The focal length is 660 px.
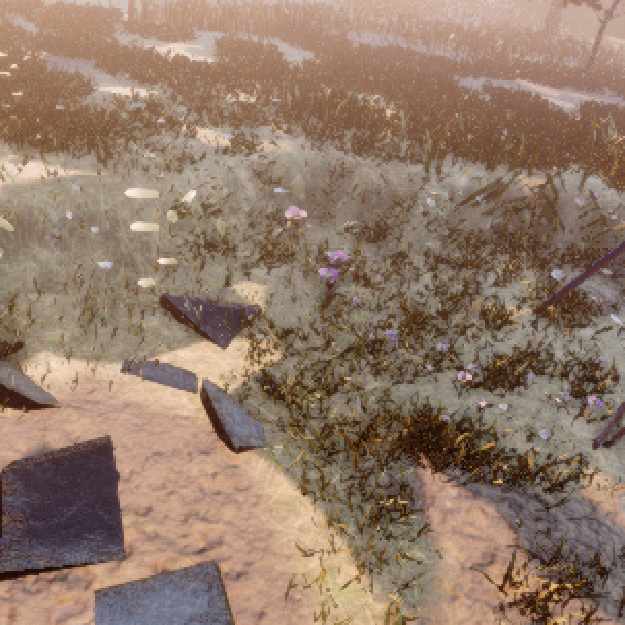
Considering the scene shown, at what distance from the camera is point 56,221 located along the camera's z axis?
34.0 ft

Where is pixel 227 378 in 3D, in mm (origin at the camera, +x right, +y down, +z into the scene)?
(-1065, 838, 8302)

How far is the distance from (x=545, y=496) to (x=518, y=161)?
10.5 metres

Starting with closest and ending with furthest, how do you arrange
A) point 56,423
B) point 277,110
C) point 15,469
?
point 15,469, point 56,423, point 277,110

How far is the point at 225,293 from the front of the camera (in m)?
10.7

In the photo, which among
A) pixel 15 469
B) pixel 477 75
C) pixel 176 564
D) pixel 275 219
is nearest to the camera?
pixel 176 564

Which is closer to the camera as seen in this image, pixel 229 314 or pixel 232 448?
pixel 232 448

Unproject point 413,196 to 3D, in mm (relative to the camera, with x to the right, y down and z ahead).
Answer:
(2130, -2418, 13970)

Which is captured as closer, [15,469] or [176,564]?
[176,564]

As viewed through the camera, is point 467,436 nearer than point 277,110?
Yes

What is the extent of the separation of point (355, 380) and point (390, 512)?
7.95 ft

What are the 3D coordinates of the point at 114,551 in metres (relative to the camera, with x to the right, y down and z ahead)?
(-1.84, 2.22, 6.06)

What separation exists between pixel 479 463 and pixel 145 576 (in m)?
3.96

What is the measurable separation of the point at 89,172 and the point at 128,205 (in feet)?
4.14

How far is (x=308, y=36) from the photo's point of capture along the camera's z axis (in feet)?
95.8

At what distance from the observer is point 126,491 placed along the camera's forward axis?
22.1 feet

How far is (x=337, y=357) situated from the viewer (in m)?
9.39

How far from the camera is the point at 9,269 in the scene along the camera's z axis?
32.8 ft

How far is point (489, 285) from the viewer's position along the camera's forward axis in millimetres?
12023

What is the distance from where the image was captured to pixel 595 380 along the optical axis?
10004 mm

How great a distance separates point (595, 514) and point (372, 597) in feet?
10.2

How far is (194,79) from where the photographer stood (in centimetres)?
1857

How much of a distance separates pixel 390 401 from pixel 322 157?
7.67m
